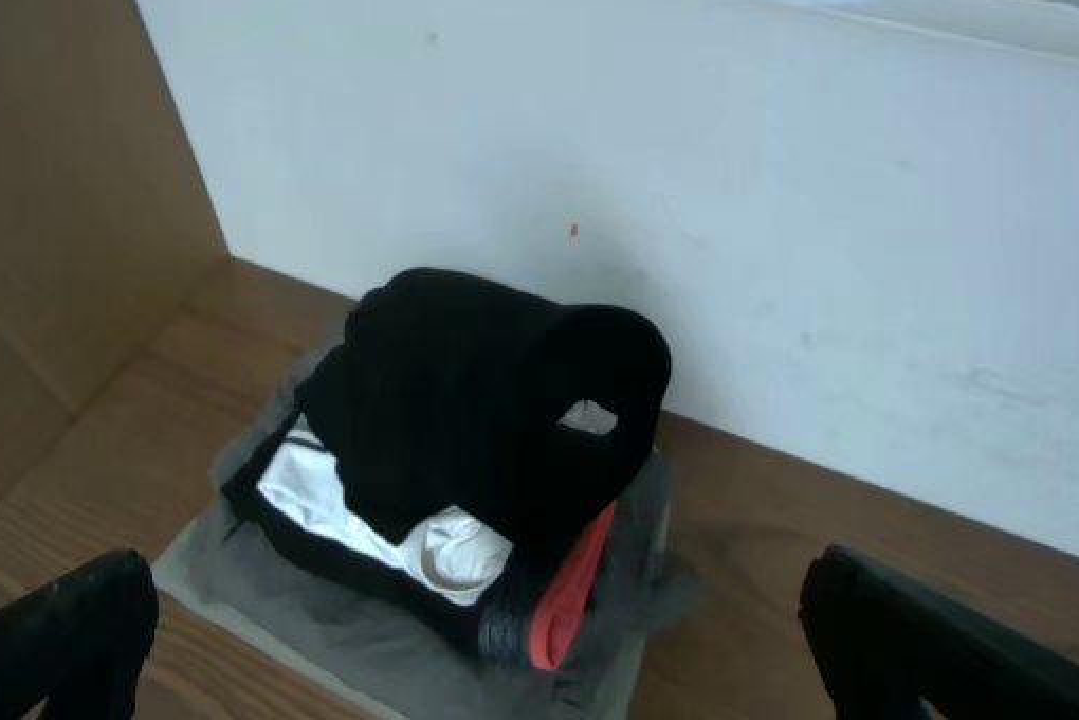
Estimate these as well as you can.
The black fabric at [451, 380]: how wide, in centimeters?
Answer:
22.3
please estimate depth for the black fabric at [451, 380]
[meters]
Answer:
0.449
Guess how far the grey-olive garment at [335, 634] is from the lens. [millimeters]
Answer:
433
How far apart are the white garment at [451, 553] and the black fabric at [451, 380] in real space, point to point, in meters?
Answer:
0.109
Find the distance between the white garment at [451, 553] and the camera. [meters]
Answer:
0.429
